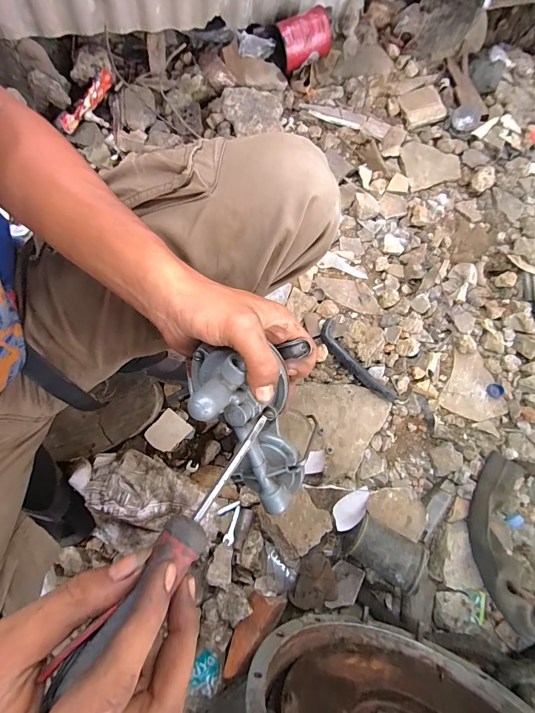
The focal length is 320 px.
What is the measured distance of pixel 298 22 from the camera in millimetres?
711

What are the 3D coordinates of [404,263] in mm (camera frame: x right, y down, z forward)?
(305, -206, 715)

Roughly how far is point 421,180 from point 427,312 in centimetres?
32.7

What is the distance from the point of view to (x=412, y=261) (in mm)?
699

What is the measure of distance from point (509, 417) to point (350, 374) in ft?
1.075

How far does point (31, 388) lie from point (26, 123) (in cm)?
25.4

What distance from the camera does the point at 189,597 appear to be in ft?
0.556

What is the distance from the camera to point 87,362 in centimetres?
35.4

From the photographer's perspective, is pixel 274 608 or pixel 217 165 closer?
pixel 217 165

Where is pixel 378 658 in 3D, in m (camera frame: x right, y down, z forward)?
(0.150, 0.409, 0.435)

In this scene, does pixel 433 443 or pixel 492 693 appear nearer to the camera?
pixel 492 693

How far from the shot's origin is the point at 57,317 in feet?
1.074

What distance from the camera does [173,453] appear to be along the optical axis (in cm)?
61.6

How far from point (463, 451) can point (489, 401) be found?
0.121 m

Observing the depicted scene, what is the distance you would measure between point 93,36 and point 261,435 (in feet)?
3.124

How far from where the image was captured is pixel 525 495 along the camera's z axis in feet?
2.029

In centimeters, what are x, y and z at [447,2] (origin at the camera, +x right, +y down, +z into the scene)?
(42.9, -84.5, 76.6)

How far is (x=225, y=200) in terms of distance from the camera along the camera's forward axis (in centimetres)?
24.9

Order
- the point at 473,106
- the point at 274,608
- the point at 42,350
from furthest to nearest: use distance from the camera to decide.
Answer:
1. the point at 473,106
2. the point at 274,608
3. the point at 42,350

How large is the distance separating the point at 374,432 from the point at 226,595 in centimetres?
38.5

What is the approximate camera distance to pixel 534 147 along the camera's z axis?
0.765m

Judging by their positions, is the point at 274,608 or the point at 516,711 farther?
the point at 274,608

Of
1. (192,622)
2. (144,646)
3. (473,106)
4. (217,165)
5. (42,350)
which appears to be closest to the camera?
(144,646)
